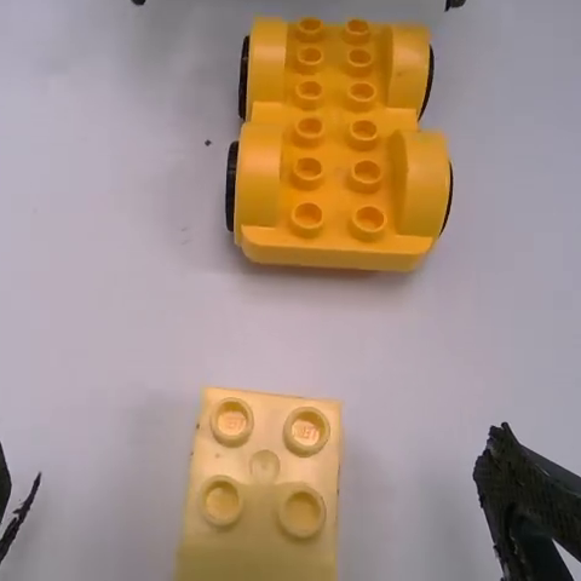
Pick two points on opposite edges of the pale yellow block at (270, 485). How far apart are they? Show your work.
Physical span ≈ 3.1 cm
Opposite edges: (188, 483), (338, 487)
Span in pixels = sqrt((338 - 188)^2 + (487 - 483)^2) = 150 px
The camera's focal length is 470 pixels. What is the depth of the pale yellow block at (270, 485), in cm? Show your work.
Depth = focal length * physical span / span in pixels = 470 * 3.1 / 150 = 9.7 cm
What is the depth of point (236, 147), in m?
0.133
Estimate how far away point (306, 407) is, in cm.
10.5
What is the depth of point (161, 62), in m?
0.190
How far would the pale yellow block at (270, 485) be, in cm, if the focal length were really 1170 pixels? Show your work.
Depth = focal length * physical span / span in pixels = 1170 * 3.1 / 150 = 24.2 cm
